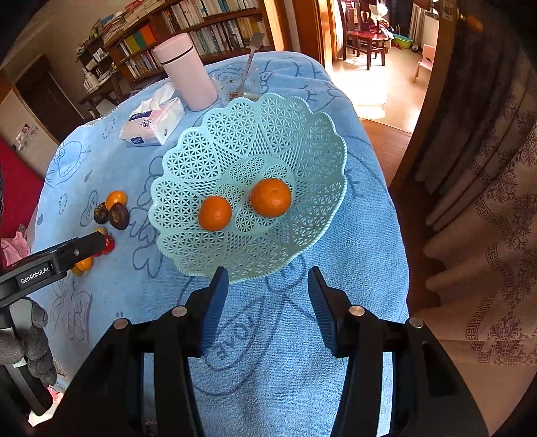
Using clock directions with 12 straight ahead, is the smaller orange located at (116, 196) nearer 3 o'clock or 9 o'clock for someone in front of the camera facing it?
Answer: 3 o'clock
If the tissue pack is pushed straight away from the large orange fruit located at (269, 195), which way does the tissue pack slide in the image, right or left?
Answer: left
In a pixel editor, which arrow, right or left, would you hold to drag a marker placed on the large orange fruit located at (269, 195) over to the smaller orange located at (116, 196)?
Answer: left
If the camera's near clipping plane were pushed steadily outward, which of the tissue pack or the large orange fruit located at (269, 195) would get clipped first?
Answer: the large orange fruit
